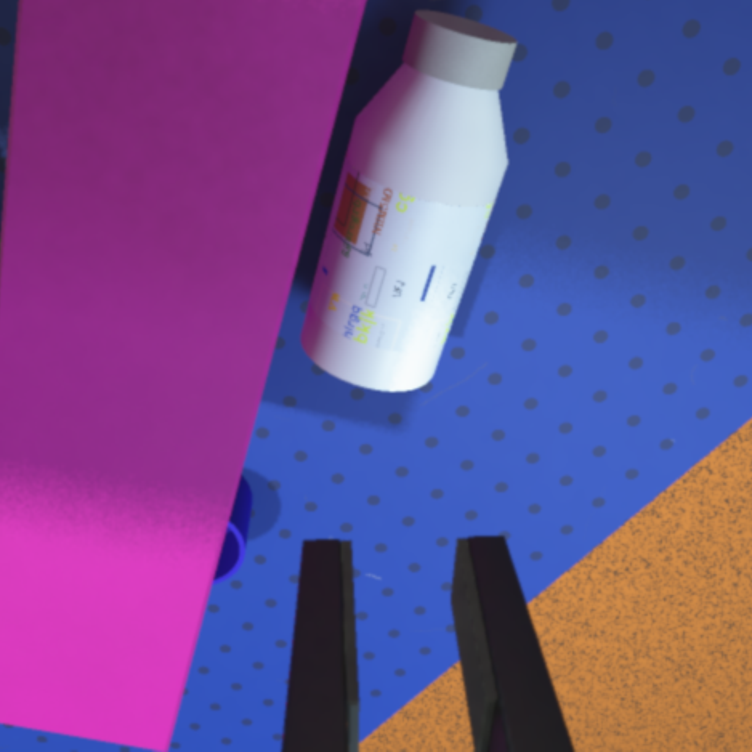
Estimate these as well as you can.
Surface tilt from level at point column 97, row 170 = 0 deg
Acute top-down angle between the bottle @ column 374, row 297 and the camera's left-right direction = 75 deg
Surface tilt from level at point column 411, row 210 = 9 deg
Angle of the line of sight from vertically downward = 32 deg
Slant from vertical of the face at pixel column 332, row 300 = 40 deg
